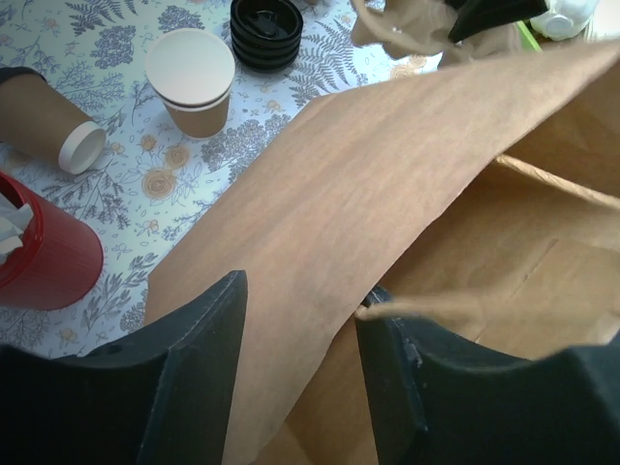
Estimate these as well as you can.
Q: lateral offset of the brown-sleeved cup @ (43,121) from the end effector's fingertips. 0.262 meters left.
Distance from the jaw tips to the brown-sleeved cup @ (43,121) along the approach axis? 0.248 meters.
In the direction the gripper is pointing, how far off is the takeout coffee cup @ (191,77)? 0.283 meters.
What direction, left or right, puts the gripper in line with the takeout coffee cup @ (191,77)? Left.
